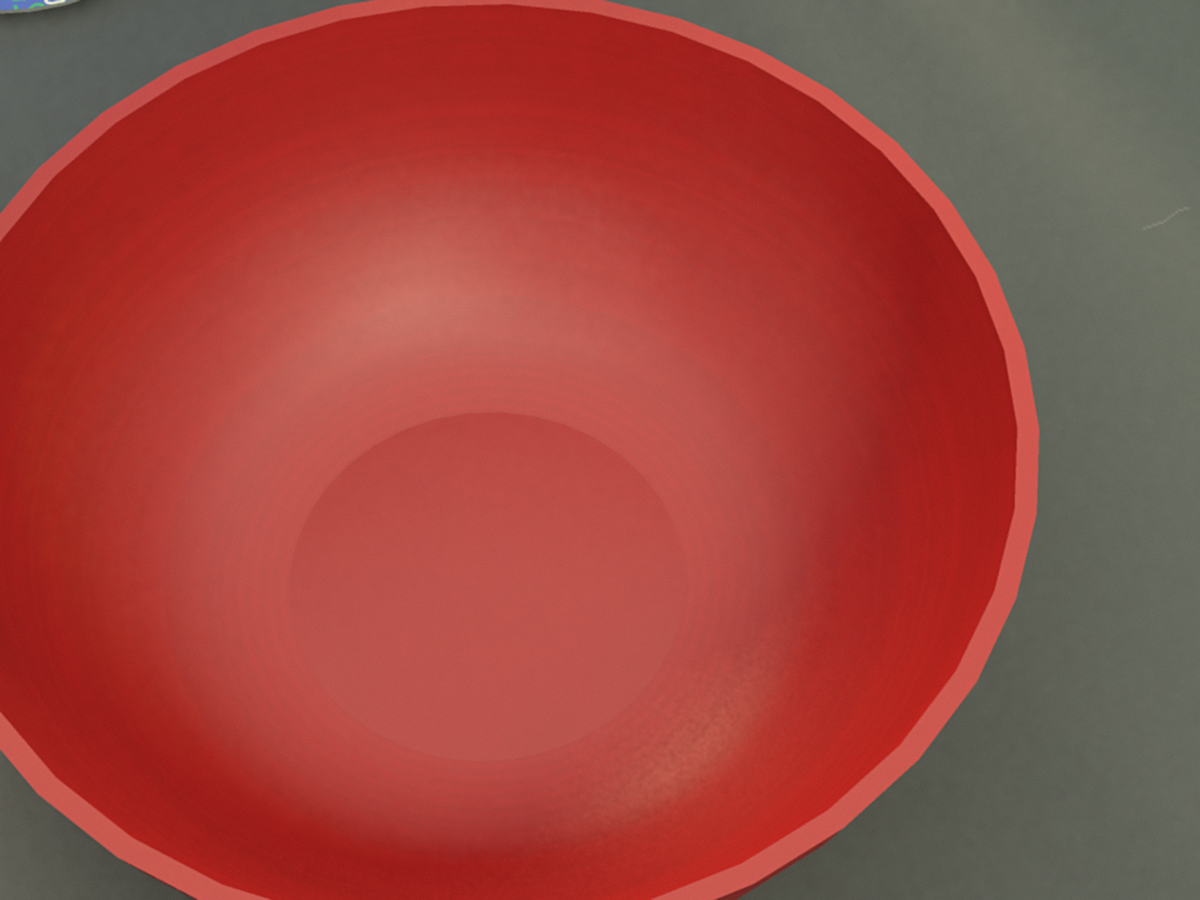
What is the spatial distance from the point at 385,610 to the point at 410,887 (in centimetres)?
5.4

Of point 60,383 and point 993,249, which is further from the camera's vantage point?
point 993,249

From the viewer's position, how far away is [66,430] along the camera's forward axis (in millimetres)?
341

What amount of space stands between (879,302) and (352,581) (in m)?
0.10

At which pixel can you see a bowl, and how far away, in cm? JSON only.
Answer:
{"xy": [493, 461], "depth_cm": 36.6}

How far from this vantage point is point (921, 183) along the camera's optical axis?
0.33 m

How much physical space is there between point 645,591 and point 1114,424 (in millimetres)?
88

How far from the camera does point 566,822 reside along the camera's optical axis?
329 mm

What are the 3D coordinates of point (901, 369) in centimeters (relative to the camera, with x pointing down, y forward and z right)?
(-1.3, 34.3, 4.7)

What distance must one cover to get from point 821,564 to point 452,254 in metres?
0.08

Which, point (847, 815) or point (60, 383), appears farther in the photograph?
point (60, 383)

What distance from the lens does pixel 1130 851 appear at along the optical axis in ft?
1.10

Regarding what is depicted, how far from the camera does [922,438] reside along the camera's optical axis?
337 millimetres

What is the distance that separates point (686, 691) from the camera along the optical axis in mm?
343

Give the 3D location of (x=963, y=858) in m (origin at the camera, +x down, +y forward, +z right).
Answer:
(0.062, 0.334, 0.055)

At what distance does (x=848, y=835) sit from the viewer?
33.6 centimetres

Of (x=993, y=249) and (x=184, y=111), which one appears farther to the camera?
(x=993, y=249)

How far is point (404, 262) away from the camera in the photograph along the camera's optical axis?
37.2 cm
